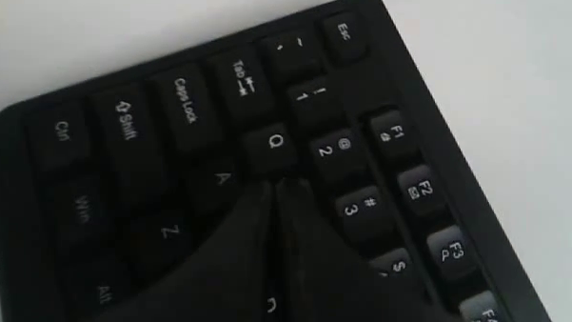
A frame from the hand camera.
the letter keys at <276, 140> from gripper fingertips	34 millimeters.
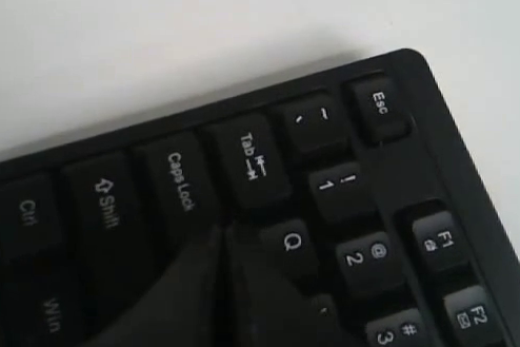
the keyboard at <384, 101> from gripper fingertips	66 millimeters.
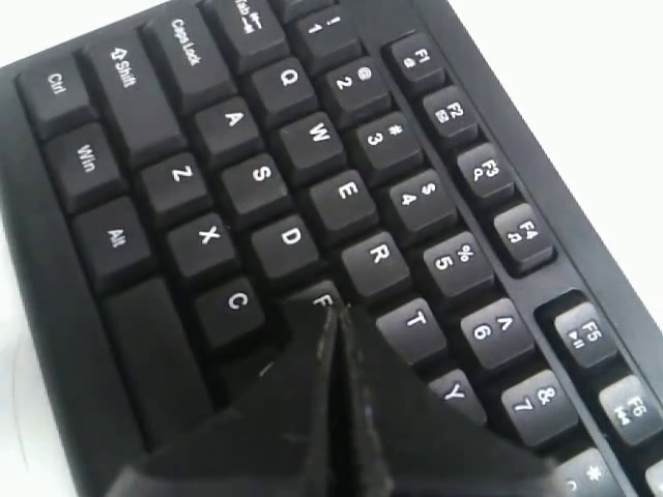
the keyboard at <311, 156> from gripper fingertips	56 millimeters.
